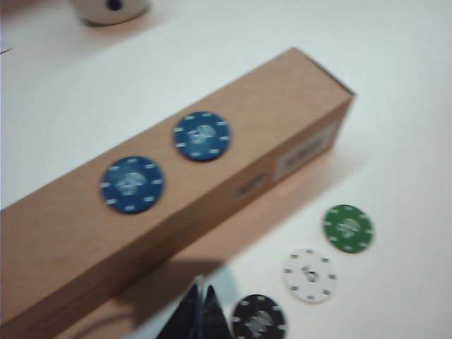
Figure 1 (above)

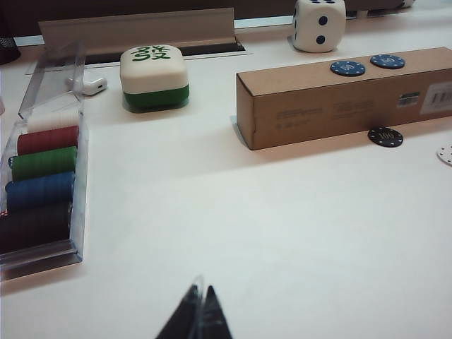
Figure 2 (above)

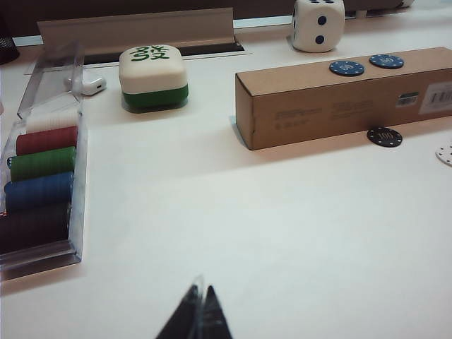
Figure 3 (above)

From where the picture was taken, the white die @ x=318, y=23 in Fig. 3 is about 22.1 inches away.
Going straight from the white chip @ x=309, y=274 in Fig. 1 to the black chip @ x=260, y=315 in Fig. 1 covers 1.8 inches.
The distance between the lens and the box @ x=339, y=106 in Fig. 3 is 14.2 inches.
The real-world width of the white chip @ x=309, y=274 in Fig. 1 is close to 1.5 inches.
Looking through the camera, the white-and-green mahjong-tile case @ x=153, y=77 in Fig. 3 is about 16.1 inches away.
